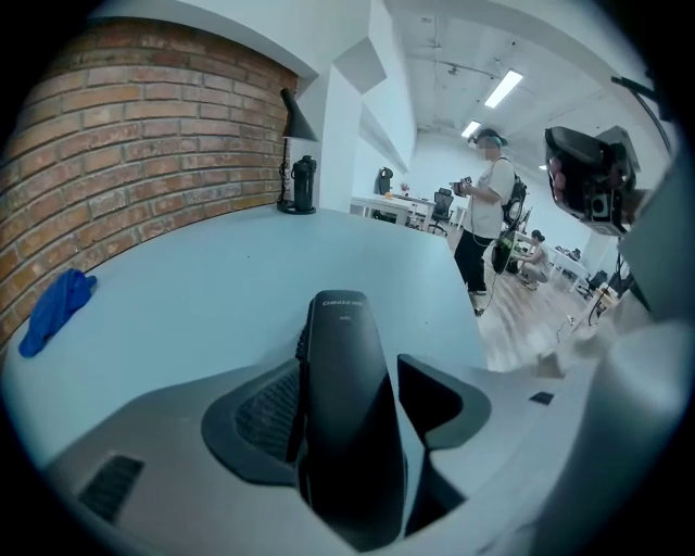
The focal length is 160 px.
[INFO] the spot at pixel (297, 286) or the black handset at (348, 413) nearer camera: the black handset at (348, 413)
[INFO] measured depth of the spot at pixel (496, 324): 130.2 centimetres
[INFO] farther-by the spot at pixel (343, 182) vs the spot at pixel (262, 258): 64.4 centimetres
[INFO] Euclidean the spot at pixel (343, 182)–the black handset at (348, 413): 108.5 centimetres
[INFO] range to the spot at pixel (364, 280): 27.2 centimetres
